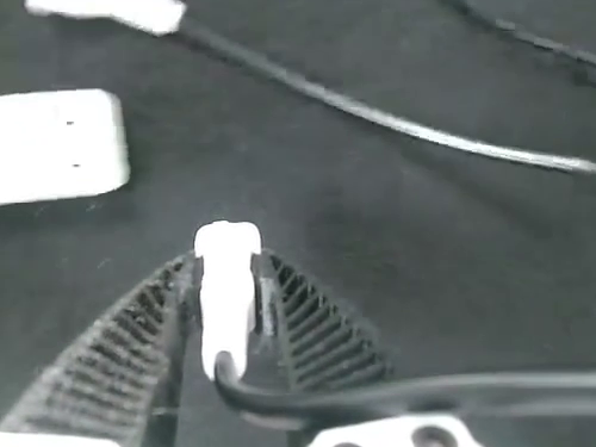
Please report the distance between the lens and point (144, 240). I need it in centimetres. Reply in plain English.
The depth of point (144, 240) is 17.0 cm.

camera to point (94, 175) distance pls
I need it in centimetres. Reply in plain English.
Along the camera's viewing axis, point (94, 175) is 15.4 cm out.

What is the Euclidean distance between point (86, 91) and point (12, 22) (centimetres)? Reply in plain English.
The segment joining point (86, 91) and point (12, 22) has a length of 3.5 cm.

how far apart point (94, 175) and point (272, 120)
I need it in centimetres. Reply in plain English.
Point (272, 120) lies at a distance from point (94, 175) of about 5.7 cm.

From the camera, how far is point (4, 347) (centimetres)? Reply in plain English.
Point (4, 347) has a depth from the camera of 16.8 cm.

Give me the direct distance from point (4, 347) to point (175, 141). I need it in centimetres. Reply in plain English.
The 3D distance between point (4, 347) and point (175, 141) comes to 8.5 cm.

